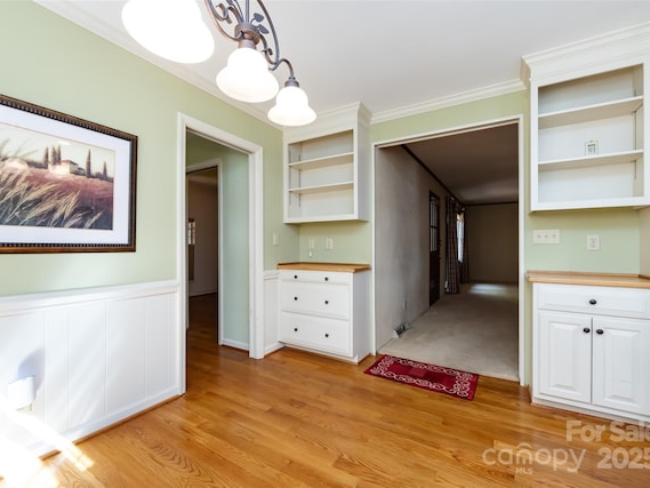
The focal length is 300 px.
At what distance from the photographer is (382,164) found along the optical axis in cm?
324

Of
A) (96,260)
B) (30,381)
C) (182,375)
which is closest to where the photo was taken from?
(30,381)

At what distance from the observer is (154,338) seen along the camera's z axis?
1.99m

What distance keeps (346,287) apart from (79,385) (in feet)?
6.33

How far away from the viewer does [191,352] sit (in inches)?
119

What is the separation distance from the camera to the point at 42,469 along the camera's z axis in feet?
4.63

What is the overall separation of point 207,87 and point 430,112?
1.94 m

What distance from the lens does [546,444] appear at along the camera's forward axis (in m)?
1.66

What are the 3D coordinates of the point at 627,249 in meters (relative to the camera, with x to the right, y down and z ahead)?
(2.06, 0.04, 2.10)

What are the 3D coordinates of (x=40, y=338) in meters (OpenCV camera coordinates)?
(-1.43, 0.48, 1.47)

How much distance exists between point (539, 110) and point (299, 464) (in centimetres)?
289

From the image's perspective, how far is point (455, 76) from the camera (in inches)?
91.5

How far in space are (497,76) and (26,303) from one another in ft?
10.9

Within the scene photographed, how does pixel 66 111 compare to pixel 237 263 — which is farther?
pixel 237 263

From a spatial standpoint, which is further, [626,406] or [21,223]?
[626,406]

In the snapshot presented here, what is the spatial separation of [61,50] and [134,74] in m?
0.38

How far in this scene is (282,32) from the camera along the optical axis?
5.99 feet

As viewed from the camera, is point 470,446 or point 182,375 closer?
point 470,446

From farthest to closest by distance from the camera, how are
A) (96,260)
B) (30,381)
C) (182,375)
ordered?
(182,375) → (96,260) → (30,381)

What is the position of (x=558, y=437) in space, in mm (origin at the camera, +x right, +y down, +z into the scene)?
(1313, 1091, 1722)

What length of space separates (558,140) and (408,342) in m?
2.33

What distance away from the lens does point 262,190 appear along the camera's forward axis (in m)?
2.89

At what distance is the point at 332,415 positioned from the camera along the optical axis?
75.8 inches
